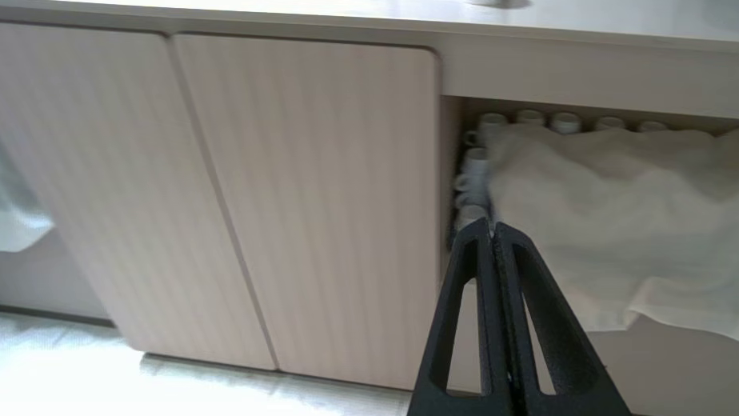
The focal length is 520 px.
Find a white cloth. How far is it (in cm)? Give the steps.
Pixel: (697, 229)
Endpoints: (677, 326), (684, 131)
Apparent size = sqrt((684 - 677)^2 + (326 - 131)^2) = 195 px
Real size: about 37.7 cm
Distance = focal length * real size / apparent size = 520 * 37.7 / 195 = 100.5 cm
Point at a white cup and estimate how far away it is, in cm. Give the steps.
Pixel: (490, 121)
Endpoints: (469, 145), (500, 113)
Apparent size = sqrt((500 - 469)^2 + (145 - 113)^2) = 45 px
Real size: about 8.9 cm
Distance = focal length * real size / apparent size = 520 * 8.9 / 45 = 102.8 cm
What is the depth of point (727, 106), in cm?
71.4
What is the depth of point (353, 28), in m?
0.716
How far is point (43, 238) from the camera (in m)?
1.251
